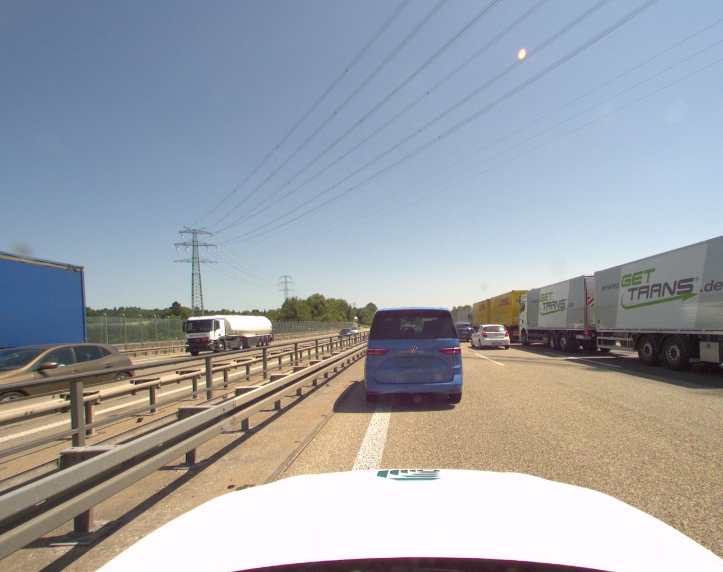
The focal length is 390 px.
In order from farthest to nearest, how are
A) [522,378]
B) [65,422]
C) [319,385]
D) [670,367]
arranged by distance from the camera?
[670,367]
[522,378]
[319,385]
[65,422]

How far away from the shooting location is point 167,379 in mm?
7301

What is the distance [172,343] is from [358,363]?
106ft

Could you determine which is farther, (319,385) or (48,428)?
(319,385)

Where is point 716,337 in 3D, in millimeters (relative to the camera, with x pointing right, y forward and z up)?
(10067, 9843, -1426)

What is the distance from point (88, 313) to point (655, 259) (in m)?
18.9

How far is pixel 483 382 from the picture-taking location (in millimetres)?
9365

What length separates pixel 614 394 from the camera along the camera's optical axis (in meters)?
7.36

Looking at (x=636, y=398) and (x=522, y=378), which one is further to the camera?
(x=522, y=378)

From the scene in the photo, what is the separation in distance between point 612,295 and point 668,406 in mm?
9321

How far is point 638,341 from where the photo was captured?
12.6 meters

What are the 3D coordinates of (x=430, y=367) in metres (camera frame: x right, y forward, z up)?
(1.29, 6.87, -1.47)

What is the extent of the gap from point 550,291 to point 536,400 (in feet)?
50.6

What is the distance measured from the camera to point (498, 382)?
9.41 metres

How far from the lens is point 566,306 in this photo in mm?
18397

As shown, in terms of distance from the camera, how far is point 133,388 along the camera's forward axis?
21.3ft

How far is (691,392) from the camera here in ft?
23.9

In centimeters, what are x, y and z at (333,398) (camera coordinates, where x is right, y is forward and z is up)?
(-53, 774, -224)

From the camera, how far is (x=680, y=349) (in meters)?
10.4

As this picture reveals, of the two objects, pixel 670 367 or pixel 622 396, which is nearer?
pixel 622 396

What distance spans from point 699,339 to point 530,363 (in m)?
5.18

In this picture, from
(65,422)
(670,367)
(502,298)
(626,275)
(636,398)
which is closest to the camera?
(636,398)

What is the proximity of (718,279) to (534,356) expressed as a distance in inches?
333
